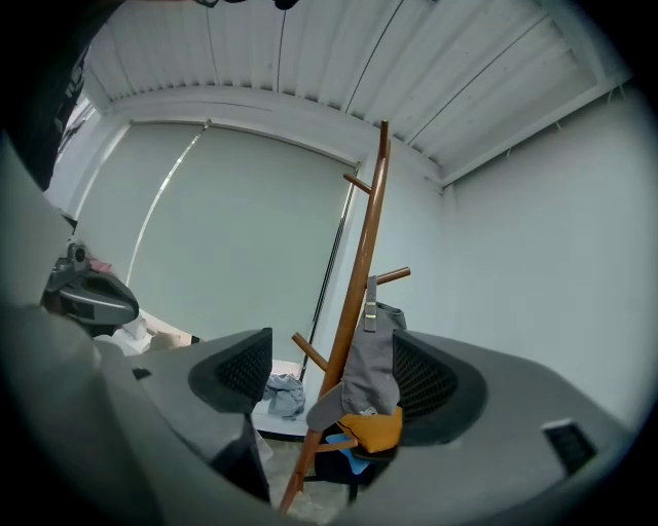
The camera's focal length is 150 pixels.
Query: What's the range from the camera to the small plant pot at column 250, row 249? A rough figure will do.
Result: I can't tell, because I don't see any small plant pot.
Query: At which pixel can you see the stand, and how far away, in cm?
Result: column 362, row 266, 29 cm
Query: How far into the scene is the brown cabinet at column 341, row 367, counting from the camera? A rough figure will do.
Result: I don't see the brown cabinet anywhere in the frame.
